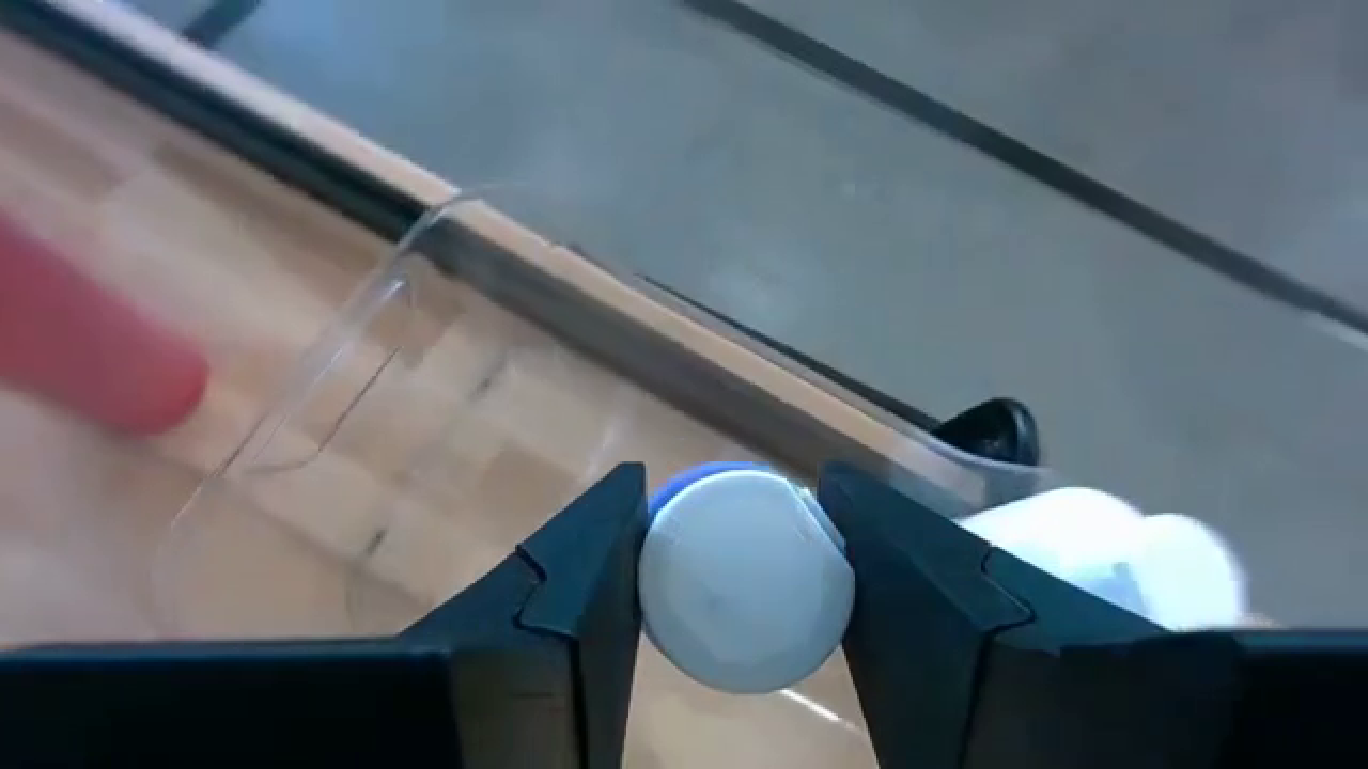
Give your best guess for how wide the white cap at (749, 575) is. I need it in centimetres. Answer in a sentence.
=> For the white cap at (749, 575), the width is 2.7 centimetres.
